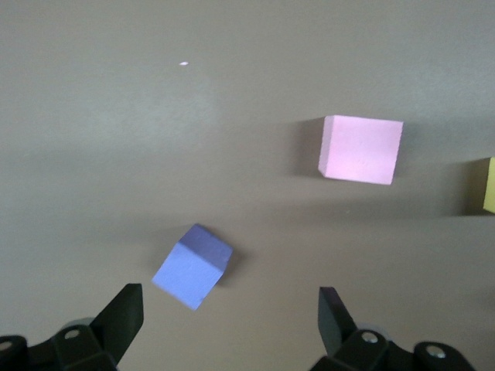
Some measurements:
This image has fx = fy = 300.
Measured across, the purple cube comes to 2.3 inches.
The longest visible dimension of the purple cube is 3.3 inches.
